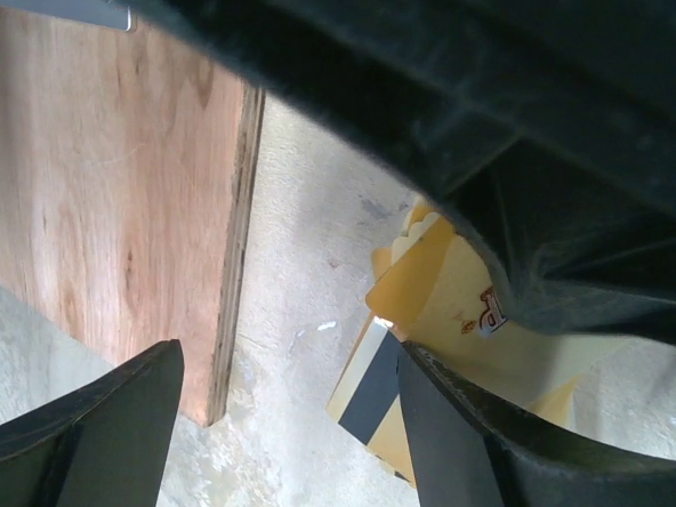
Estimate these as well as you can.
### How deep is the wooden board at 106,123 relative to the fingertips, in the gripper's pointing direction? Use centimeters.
approx. 11.6cm

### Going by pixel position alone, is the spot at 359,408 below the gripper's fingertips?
yes

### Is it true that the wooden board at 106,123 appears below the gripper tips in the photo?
no

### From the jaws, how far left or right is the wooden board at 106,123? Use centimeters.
8.6cm to the left

